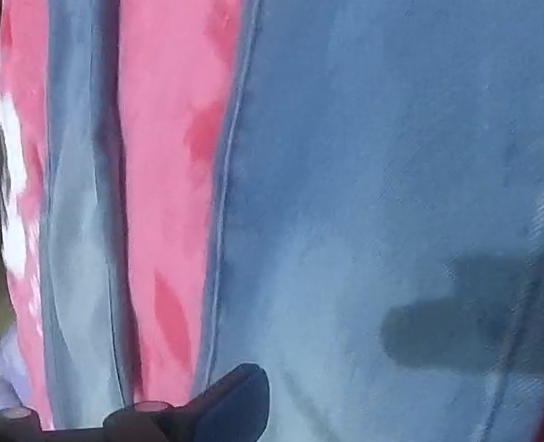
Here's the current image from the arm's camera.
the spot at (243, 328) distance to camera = 23.9 cm
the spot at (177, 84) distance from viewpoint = 27.5 cm
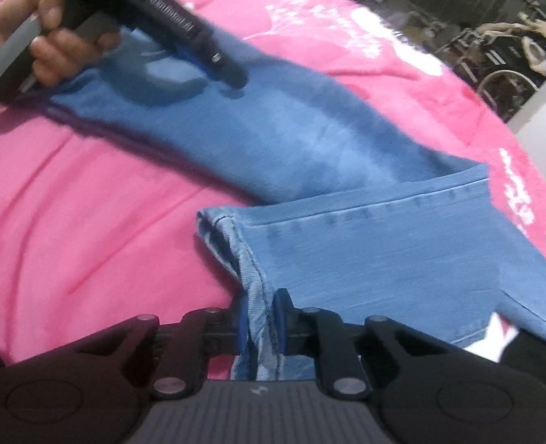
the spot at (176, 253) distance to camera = 18.4 cm
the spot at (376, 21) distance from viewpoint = 45.3 cm
